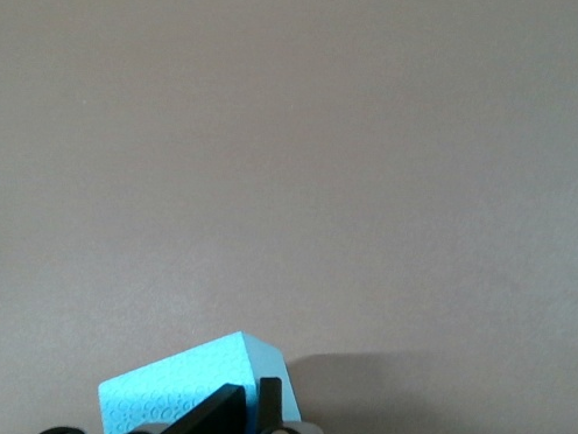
Between point (209,365) and point (168,89), what's the distance in cm? -> 21.1
Ranking point (191,274) and point (508,316) by distance from the camera, which comes out farther? -> point (191,274)
How far away does point (344,230) sit from the point where this was shot in cm? -> 23.8
which one is more distant point (318,184) or point (168,89) -> point (168,89)
is point (142,281) behind point (209,365) depth-wise
Write 1 for yes and 0 for no. -> 1
I need the actual distance from point (508,316) to point (191,274), not the on-screen one. Give it in cm. -> 16.6
